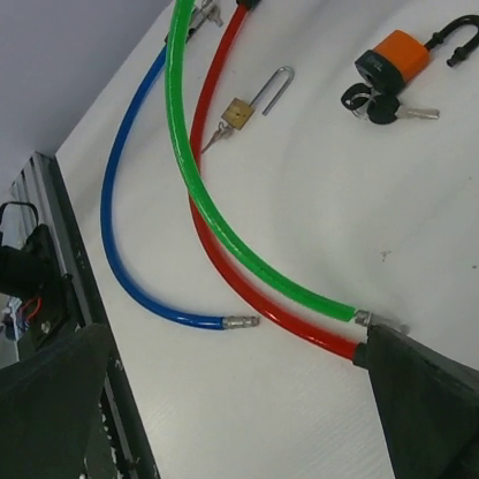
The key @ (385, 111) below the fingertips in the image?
no
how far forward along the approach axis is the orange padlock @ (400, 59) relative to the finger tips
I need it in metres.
0.273 metres
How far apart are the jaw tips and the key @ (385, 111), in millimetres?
275 millimetres
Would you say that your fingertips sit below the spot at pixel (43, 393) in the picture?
no
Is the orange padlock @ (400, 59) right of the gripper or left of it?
right
